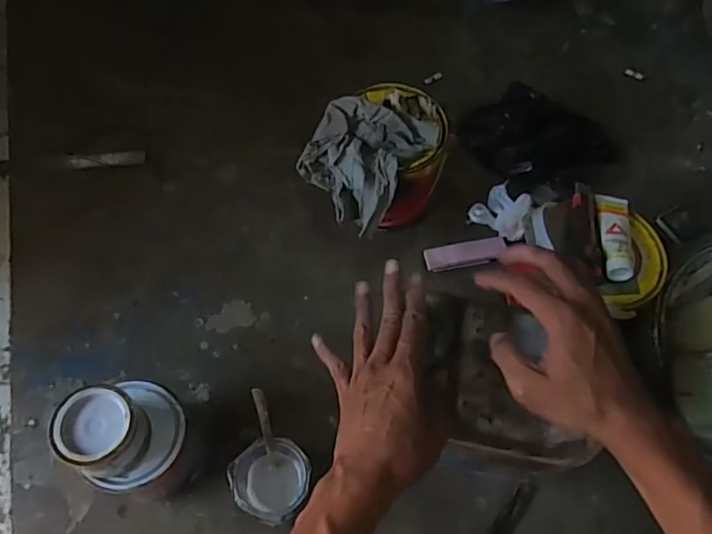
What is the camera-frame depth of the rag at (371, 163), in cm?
72.6
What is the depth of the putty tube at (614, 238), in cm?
63.6
